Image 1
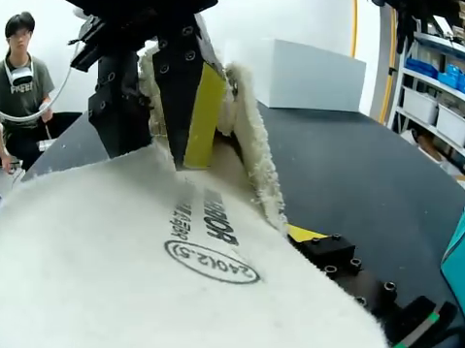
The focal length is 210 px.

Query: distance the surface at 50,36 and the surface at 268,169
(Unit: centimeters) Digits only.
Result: 185.1
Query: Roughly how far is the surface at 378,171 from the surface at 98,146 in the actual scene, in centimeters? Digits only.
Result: 36.3
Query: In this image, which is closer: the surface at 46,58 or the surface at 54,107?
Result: surface at 46,58
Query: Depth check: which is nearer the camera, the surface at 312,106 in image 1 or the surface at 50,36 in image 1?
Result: surface at 312,106 in image 1
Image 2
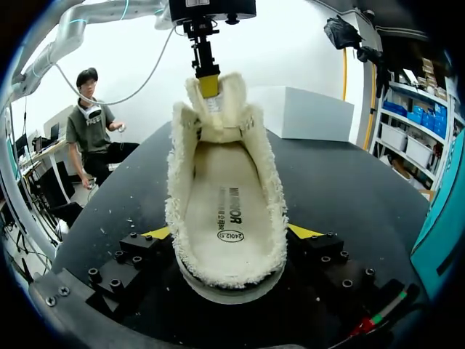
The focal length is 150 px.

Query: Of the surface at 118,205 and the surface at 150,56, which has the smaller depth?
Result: surface at 118,205
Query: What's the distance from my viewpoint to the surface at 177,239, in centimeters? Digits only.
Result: 6.9
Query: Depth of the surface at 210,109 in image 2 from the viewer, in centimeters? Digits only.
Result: 17.7
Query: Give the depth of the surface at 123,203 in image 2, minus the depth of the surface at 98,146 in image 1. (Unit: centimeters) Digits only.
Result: -6.5
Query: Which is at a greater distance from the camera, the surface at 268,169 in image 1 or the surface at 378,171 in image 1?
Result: surface at 378,171 in image 1
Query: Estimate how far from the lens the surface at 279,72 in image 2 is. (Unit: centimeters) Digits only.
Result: 131.4
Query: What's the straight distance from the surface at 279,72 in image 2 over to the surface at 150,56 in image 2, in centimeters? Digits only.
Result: 134.7
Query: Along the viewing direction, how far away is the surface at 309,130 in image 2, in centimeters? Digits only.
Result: 39.3
